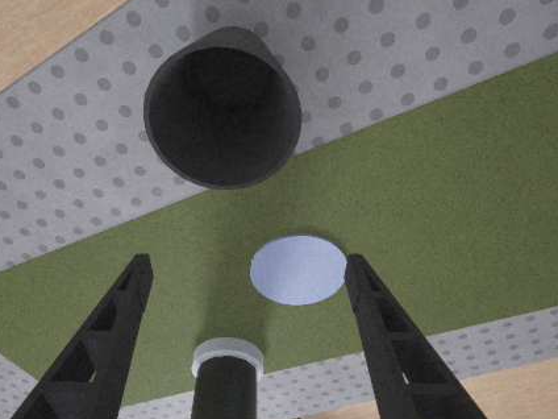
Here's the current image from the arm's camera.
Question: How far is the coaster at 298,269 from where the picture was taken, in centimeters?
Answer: 39.3

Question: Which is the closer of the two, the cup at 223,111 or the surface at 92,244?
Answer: cup at 223,111

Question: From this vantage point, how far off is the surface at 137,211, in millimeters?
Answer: 347

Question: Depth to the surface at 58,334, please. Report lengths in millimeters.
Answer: 451

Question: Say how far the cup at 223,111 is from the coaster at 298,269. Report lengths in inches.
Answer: 7.3

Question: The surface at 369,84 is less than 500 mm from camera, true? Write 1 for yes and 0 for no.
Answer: 1

